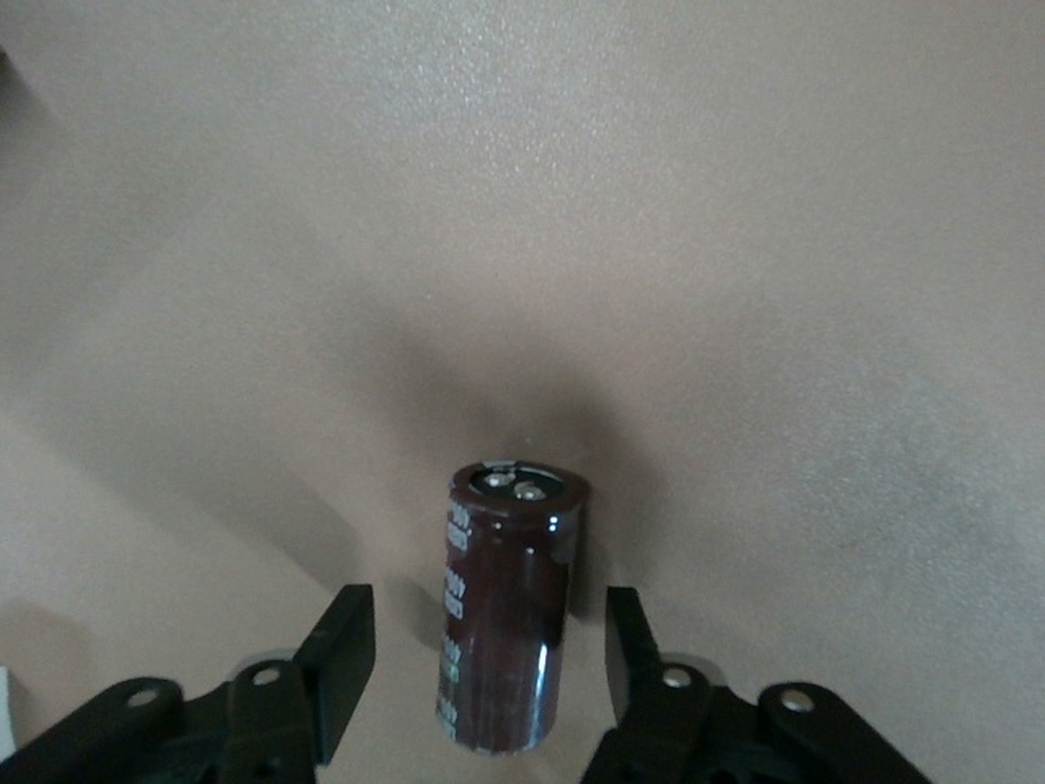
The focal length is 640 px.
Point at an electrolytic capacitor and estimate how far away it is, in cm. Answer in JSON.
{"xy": [506, 621], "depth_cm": 13.9}
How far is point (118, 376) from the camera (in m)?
0.16
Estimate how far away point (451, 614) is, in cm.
14.3
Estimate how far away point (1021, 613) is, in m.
0.15
